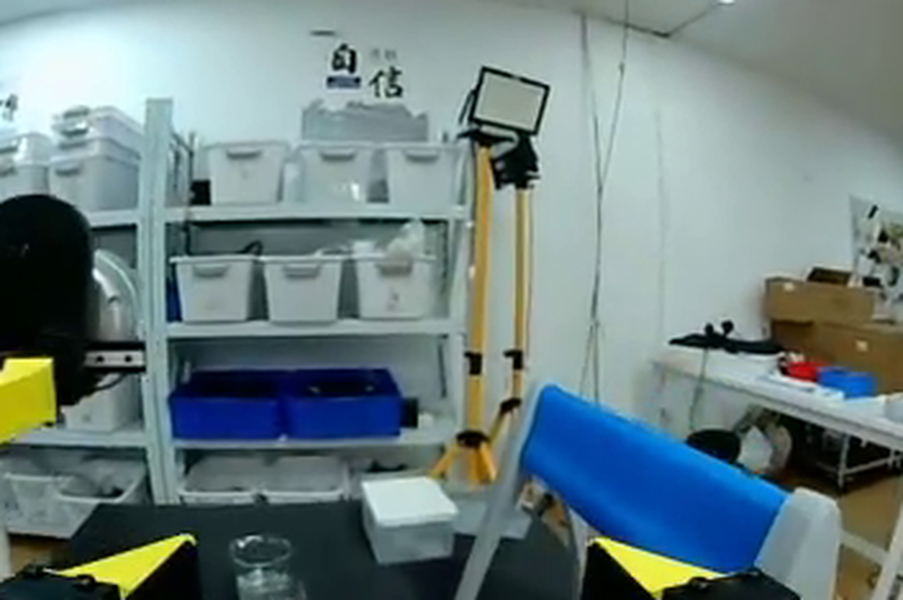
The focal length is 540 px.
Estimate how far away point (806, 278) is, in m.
2.895
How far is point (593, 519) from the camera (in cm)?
30.7
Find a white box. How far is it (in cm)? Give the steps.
Position in the image: (411, 514)
Endpoints: (366, 523), (456, 514)
Span in pixels = √((456 - 366)² + (523 - 514)²) = 90 px
True span ≈ 11.1 cm
Distance = focal length · true span / span in pixels = 540 · 11.1 / 90 = 66.6 cm
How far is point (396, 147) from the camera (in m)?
1.884
